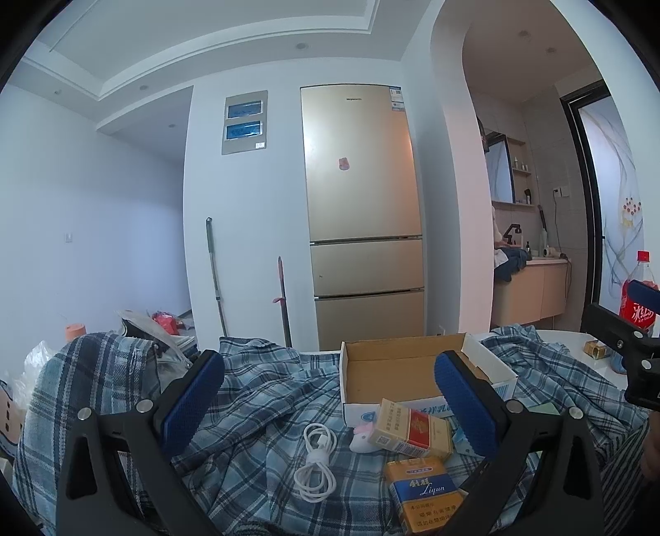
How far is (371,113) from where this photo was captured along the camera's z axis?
103.5cm

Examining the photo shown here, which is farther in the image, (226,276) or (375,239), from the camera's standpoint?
(226,276)

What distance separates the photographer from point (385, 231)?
111.5 centimetres

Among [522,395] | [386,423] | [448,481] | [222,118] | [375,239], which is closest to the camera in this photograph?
[448,481]

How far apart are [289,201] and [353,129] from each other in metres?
0.685

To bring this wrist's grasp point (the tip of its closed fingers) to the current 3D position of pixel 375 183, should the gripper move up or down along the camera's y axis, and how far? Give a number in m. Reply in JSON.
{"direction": "up", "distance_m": 0.467}

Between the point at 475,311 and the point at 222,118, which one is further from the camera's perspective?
the point at 222,118

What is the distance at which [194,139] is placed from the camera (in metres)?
1.485

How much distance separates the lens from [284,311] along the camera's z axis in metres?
1.341

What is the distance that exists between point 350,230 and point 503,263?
3.046 feet

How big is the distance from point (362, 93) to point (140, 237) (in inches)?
113.26

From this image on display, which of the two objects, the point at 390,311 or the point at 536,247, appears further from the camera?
the point at 536,247

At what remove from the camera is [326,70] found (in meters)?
1.450

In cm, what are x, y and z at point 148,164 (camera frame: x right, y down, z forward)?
(-235.4, -148.2, 241.9)

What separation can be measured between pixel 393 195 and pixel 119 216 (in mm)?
2845

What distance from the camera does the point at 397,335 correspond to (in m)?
1.177

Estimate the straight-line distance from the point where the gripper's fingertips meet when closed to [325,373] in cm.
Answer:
31.6

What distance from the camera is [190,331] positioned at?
284.7 centimetres

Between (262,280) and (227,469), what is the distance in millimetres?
1508

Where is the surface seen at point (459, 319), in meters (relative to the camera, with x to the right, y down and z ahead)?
(0.721, 0.230, 1.269)

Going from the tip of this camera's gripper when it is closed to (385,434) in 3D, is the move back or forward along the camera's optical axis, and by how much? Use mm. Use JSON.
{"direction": "forward", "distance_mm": 71}

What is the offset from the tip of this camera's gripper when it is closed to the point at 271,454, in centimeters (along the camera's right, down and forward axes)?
(-6.0, 14.6, 7.9)

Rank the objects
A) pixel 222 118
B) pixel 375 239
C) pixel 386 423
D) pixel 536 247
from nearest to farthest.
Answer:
pixel 386 423 → pixel 375 239 → pixel 222 118 → pixel 536 247

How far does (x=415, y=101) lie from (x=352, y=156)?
3.071 feet

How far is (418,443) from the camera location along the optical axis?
194mm

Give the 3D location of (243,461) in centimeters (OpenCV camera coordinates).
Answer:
(-9.0, 19.2, 20.2)

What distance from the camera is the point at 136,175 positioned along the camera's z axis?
7.358 feet
